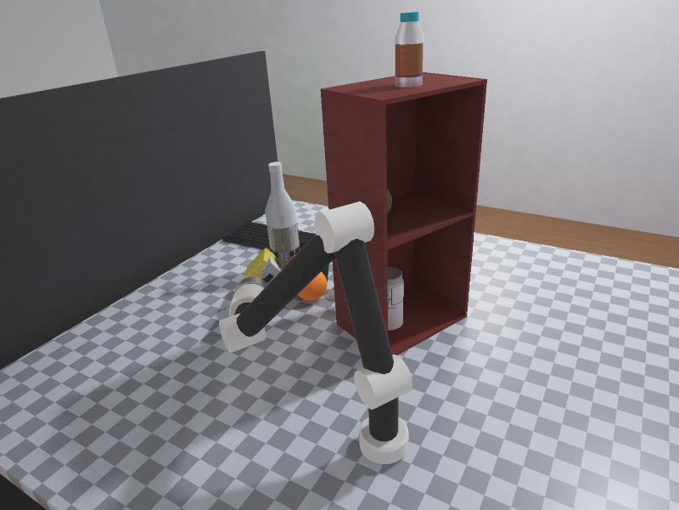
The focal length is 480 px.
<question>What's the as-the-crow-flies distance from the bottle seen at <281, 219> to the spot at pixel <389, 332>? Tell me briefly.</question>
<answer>roughly 380mm</answer>
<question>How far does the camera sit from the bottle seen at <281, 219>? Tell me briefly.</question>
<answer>Roughly 1172mm.</answer>
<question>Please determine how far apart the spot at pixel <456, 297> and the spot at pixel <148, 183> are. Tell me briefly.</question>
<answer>About 838mm apart.</answer>
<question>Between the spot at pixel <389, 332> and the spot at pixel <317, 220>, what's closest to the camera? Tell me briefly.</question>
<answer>Looks like the spot at pixel <317, 220>.</answer>
